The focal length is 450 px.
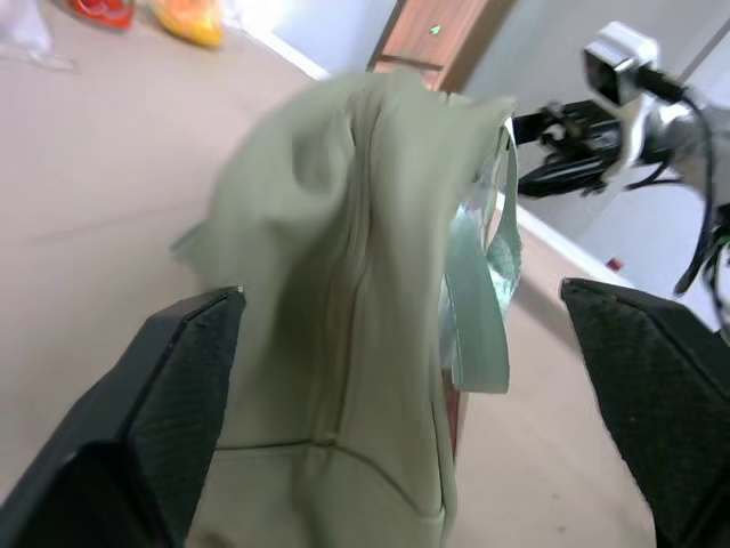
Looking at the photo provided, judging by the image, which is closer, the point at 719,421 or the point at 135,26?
the point at 719,421

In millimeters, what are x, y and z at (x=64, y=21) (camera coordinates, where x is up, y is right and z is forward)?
(267, -316, 465)

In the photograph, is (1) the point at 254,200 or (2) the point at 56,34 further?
(2) the point at 56,34

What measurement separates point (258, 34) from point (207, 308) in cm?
83.0

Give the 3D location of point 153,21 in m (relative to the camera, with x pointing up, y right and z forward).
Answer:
(0.347, -0.289, 0.604)

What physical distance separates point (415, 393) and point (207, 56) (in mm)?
633

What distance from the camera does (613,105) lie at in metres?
0.356

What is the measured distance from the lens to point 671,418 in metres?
0.068

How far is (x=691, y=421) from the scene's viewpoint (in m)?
0.064

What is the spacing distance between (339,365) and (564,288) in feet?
0.202

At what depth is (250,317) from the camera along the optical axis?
0.122 meters

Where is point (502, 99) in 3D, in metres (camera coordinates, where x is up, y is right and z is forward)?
(0.054, 0.042, 0.137)

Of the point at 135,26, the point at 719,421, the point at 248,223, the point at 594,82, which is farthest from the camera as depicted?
the point at 135,26

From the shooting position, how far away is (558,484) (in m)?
0.271

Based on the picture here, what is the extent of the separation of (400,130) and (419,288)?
0.151ft

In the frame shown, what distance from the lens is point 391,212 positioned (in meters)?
0.111

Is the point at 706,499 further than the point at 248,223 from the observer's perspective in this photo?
No

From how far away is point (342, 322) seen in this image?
4.79 inches

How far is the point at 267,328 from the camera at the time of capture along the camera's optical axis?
0.126m

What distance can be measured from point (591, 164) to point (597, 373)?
33.2 centimetres

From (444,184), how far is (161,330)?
0.238 feet

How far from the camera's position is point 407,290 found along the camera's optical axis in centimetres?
10.8

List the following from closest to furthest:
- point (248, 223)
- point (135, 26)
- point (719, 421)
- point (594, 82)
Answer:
point (719, 421)
point (248, 223)
point (594, 82)
point (135, 26)
